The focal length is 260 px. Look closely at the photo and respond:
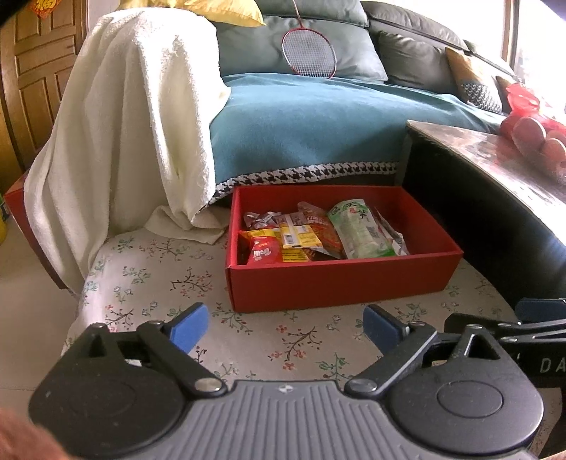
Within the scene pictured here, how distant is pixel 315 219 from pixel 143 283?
0.260 m

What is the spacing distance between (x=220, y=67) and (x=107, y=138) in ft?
1.935

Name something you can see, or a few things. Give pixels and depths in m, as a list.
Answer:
- small red pack [263, 253]: 0.307 m
- pale green pouch [357, 229]: 0.354 m
- floral cloth [148, 273]: 0.327 m
- teal cover [319, 120]: 0.383 m
- badminton racket [308, 52]: 0.742 m
- red cardboard box [340, 279]: 0.274 m

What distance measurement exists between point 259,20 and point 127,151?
52.6 centimetres

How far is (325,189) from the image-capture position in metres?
0.410

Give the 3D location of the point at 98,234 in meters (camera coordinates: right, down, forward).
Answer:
(-0.314, -0.020, 0.364)

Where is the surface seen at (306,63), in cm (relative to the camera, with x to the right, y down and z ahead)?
(7.5, -62.7, 74.7)

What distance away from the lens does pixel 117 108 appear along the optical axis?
0.857 ft

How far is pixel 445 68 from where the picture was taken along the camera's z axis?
0.933 m

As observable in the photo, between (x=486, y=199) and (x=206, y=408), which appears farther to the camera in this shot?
(x=486, y=199)

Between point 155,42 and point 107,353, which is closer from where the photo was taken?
point 107,353

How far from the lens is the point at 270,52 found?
70.6cm

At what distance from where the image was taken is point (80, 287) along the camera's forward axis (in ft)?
1.327

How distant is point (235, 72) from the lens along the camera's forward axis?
27.96 inches

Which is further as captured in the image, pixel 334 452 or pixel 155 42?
pixel 155 42

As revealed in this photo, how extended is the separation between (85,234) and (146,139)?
210mm

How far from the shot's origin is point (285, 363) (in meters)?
0.248

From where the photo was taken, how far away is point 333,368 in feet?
0.802
